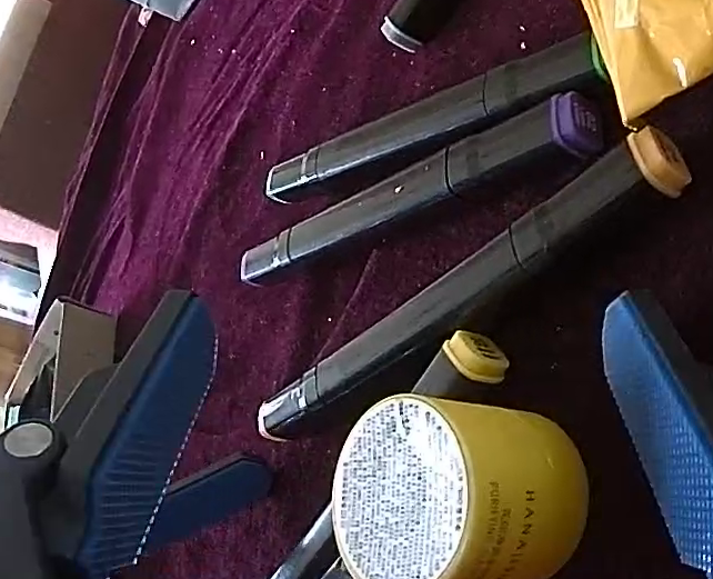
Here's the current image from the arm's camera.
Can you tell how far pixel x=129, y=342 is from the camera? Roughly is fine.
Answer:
15 inches
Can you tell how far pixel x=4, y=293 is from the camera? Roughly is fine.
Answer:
125 inches
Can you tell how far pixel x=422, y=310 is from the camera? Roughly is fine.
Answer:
6 inches
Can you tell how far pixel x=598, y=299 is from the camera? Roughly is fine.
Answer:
5 inches
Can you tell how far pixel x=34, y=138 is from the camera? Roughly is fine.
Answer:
56 inches
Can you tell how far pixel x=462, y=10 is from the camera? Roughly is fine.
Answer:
8 inches
